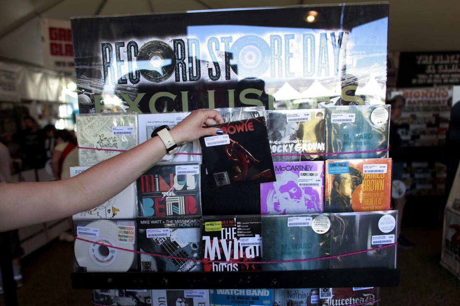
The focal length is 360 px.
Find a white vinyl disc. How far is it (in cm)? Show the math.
Location: (102, 252)
Edges: (76, 236), (132, 263)
Size in pixels = √((132 − 76)² + (263 − 236)²) = 62 px
Actual size ≈ 17.6 cm
Distance = focal length × actual size ÷ size in pixels = 360 × 17.6 ÷ 62 = 102.2 cm
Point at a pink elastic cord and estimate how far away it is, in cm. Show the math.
Location: (233, 262)
Edges: (72, 235), (396, 244)
Size in pixels = √((396 − 72)² + (244 − 235)²) = 324 px
Actual size ≈ 90.7 cm
Distance = focal length × actual size ÷ size in pixels = 360 × 90.7 ÷ 324 = 100.8 cm
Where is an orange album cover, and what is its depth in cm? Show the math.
Location: (358, 184)
Edges: (324, 190), (391, 180)
Size in pixels = √((391 − 324)² + (190 − 180)²) = 68 px
Actual size ≈ 18.9 cm
Distance = focal length × actual size ÷ size in pixels = 360 × 18.9 ÷ 68 = 100.1 cm
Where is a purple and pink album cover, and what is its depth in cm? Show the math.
Location: (294, 189)
Edges: (260, 205), (324, 174)
Size in pixels = √((324 − 260)² + (205 − 174)²) = 71 px
Actual size ≈ 20.0 cm
Distance = focal length × actual size ÷ size in pixels = 360 × 20.0 ÷ 71 = 101.4 cm
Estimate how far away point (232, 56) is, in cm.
107.1
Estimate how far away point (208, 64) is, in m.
1.08
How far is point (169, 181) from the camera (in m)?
1.03
